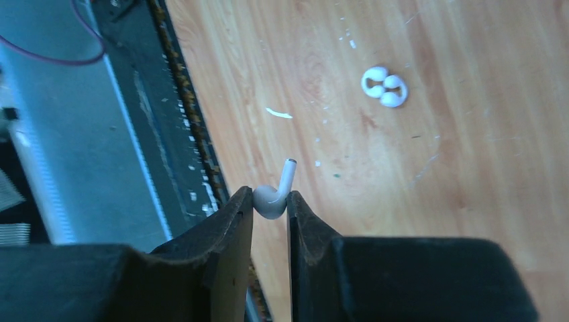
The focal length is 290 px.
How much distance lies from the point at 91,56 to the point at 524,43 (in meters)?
0.571

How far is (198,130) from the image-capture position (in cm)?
41.0

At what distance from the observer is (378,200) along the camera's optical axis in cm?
29.4

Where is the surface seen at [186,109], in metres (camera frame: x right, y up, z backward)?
(-0.134, 0.070, -0.408)

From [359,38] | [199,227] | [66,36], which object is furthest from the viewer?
[66,36]

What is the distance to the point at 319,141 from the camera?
1.025 ft

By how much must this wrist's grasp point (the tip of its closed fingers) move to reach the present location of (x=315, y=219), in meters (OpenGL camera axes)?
(0.018, -0.003, 0.050)

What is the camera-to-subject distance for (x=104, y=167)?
1.732 ft

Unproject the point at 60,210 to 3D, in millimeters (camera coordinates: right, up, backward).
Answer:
(-504, -118, -650)

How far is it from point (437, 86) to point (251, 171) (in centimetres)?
22.3

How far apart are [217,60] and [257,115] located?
0.089 meters

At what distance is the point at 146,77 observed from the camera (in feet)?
1.391

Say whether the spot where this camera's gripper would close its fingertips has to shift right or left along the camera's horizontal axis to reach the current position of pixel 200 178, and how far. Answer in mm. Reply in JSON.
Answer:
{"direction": "left", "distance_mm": 110}

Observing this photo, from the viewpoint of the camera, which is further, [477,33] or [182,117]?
[182,117]

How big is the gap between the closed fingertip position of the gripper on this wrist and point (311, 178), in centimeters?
18.2

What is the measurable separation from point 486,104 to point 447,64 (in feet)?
0.147

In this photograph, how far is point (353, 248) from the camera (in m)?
0.035

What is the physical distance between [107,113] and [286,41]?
13.97 inches

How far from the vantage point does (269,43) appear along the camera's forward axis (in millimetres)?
317

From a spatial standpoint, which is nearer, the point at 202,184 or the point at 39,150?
the point at 202,184

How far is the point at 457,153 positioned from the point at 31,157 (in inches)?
33.33

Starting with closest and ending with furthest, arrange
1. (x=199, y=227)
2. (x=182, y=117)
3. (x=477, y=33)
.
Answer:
(x=199, y=227) < (x=477, y=33) < (x=182, y=117)

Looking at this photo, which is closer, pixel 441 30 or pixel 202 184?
pixel 441 30

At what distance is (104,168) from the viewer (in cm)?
52.9

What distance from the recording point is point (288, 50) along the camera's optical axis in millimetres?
308

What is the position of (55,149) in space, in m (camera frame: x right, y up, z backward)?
(-0.480, 0.020, -0.604)

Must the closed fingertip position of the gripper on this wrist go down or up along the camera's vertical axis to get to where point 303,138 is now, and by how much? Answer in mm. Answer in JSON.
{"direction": "up", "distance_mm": 41}
